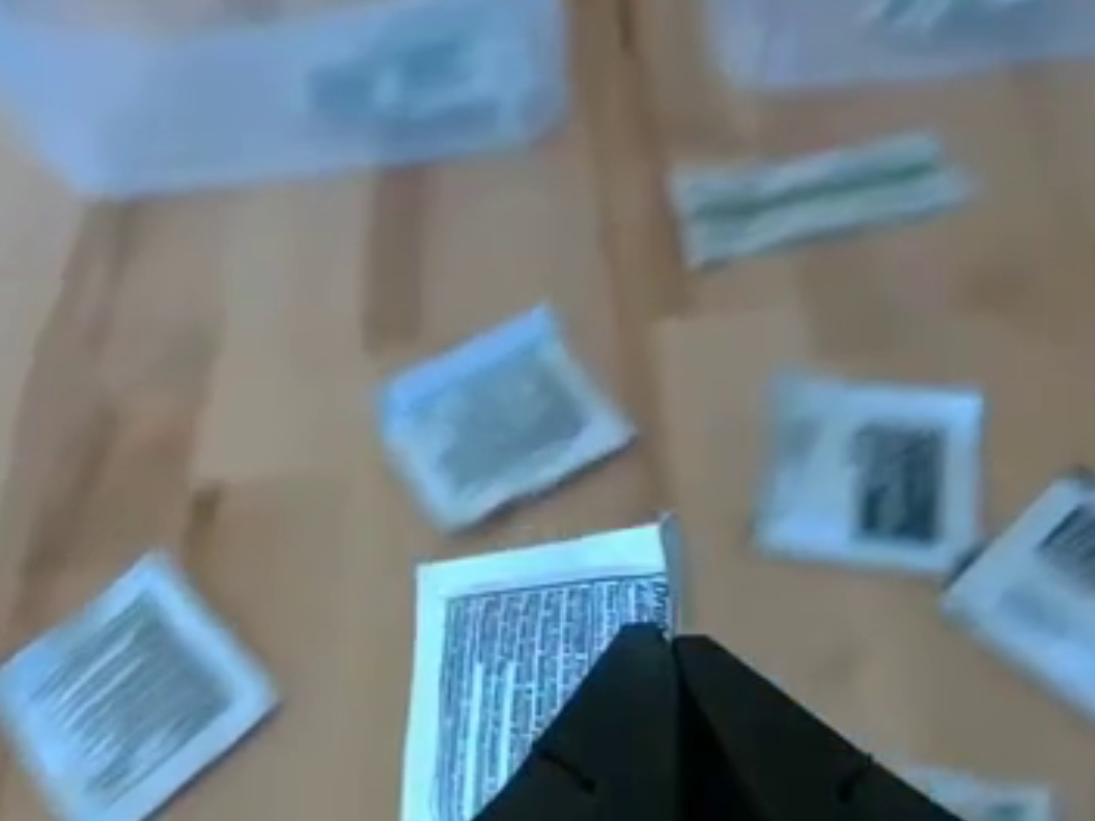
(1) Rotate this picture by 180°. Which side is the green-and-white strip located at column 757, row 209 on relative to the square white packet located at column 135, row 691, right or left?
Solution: Left
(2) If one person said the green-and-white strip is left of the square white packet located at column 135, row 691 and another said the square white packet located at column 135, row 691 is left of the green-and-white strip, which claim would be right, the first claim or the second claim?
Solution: The second claim
